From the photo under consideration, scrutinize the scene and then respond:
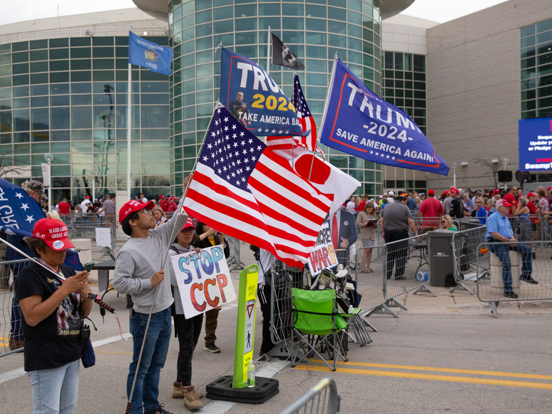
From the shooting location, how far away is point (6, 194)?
4.41m

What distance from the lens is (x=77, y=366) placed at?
3.48 m

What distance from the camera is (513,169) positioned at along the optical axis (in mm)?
45262

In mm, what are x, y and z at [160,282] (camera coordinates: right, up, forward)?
(-955, -625, 4071)

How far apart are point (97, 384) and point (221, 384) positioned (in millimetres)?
1443

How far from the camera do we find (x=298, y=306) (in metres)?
5.94

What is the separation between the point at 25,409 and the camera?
4735 mm

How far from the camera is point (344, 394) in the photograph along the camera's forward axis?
5.06 m

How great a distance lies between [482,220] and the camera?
15.0 metres

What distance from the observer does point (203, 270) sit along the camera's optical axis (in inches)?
207

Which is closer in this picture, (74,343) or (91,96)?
(74,343)

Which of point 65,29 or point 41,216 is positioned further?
point 65,29

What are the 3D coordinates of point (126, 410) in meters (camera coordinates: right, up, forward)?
(-1.29, -1.76, 4.25)

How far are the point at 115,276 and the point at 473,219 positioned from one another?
1326 cm

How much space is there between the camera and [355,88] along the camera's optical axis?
24.0ft

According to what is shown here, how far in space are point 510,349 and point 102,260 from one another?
1189cm

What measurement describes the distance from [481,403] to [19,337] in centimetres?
518

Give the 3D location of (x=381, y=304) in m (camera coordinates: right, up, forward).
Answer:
(1.83, -1.70, 8.65)

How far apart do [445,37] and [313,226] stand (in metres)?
50.6

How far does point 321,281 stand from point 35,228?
4008mm

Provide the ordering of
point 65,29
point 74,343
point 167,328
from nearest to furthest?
1. point 74,343
2. point 167,328
3. point 65,29

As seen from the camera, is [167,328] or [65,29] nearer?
[167,328]

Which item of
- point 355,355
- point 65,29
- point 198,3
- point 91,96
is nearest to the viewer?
point 355,355
